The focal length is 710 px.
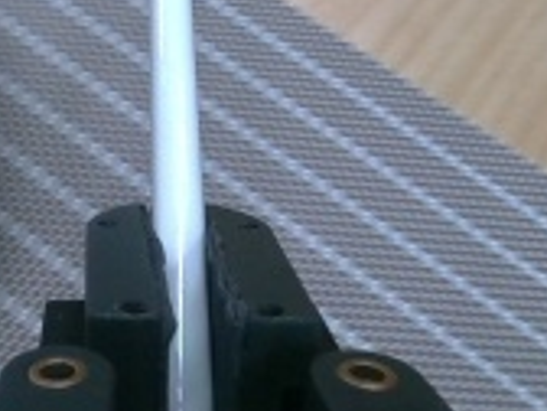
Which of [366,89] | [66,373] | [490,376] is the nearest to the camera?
[66,373]

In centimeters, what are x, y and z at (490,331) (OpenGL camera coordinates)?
(4.3, -2.6, -15.5)

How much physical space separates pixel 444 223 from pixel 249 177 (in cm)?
4.4

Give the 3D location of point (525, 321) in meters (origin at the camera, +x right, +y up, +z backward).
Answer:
(0.051, -0.025, -0.159)

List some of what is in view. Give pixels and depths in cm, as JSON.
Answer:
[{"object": "long thin white plastic chopstick", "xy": [177, 132], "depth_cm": 11.8}]

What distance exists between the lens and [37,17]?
163 mm

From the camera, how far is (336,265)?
0.15 metres

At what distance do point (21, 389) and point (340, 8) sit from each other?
0.14m

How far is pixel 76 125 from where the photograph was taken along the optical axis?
15.3cm

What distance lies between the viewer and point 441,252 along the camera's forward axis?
0.529ft

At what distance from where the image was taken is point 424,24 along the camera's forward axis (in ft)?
0.62

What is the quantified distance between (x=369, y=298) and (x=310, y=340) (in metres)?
0.07

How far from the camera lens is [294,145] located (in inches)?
6.48

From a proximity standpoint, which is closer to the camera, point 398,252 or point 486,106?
point 398,252

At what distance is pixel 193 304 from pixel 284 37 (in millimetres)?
96

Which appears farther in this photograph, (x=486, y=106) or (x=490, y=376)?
(x=486, y=106)

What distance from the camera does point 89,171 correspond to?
14.9cm

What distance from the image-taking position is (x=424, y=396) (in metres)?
0.07
